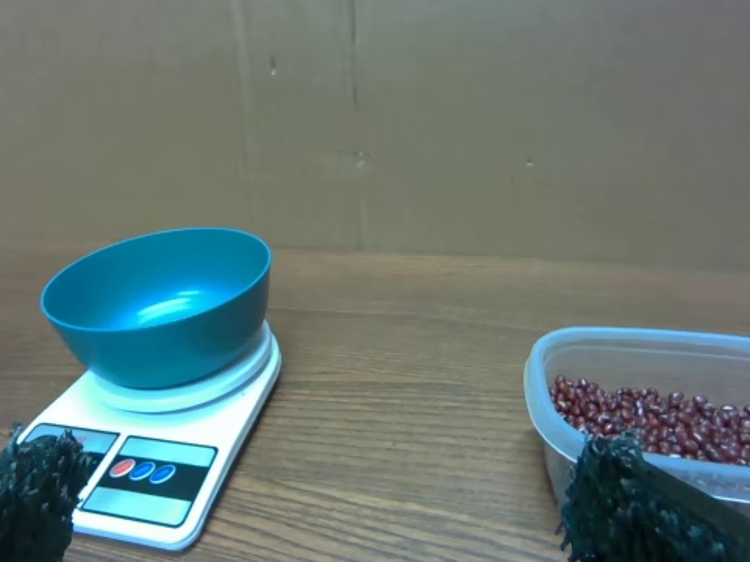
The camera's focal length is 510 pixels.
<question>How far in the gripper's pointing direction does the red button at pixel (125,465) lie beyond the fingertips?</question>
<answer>Around 16.7 cm forward.</answer>
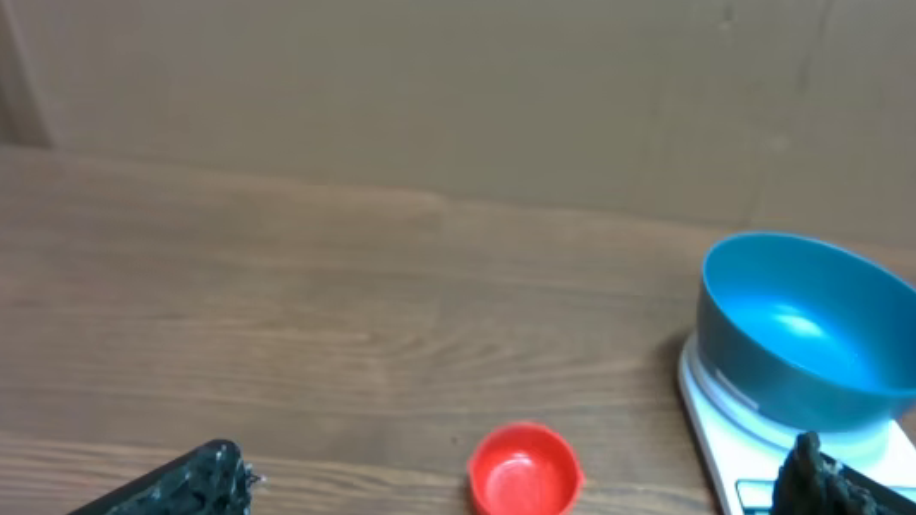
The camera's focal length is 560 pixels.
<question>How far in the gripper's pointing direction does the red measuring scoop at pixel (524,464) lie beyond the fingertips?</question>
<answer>Around 18.5 cm forward.</answer>
